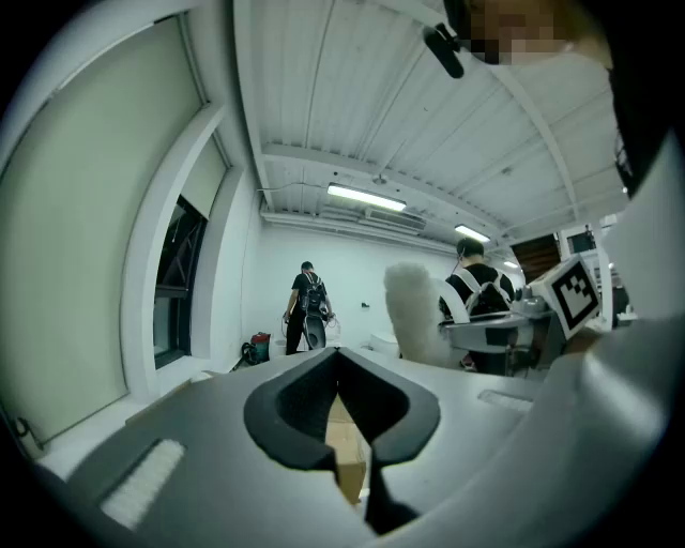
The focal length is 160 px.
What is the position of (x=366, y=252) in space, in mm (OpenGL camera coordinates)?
(594, 432, -3522)

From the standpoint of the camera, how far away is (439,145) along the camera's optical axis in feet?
4.64

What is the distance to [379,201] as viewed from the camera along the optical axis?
2.21m

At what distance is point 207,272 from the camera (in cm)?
133.8

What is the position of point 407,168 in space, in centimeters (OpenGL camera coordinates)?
(91.5, 139.9, -187.6)

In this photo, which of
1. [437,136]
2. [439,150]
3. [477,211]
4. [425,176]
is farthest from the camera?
[477,211]

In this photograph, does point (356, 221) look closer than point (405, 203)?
No

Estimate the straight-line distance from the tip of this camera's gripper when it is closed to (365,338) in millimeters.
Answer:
3398

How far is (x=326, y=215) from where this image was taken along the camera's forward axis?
9.701 ft

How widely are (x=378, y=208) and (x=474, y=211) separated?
1.79 m

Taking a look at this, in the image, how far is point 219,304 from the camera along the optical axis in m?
1.49

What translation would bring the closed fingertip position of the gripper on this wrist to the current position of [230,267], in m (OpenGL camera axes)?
(-1.308, 0.106, -1.600)

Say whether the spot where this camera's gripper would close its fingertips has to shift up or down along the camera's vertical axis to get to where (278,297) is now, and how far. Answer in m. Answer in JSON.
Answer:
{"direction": "down", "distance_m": 0.420}

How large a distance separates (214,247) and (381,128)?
2.16 metres

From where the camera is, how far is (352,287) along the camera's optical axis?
3.31 metres

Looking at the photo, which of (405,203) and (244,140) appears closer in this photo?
(244,140)

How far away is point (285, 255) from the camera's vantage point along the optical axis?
118.70 inches

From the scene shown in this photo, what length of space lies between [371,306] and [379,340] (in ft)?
2.45

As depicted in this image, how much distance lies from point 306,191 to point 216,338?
250.9 centimetres

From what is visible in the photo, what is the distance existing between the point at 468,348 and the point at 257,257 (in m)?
3.14

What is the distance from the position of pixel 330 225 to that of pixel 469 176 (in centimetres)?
242.4

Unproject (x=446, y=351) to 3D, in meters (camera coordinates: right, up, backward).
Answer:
(0.128, -0.096, -0.161)

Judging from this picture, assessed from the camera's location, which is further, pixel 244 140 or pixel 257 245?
pixel 257 245

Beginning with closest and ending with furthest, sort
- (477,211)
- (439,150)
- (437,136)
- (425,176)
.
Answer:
(437,136)
(439,150)
(425,176)
(477,211)

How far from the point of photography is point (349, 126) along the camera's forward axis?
1389mm

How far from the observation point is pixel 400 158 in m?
1.74

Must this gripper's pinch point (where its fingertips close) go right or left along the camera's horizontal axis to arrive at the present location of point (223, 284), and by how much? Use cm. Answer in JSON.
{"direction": "left", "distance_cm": 129.0}
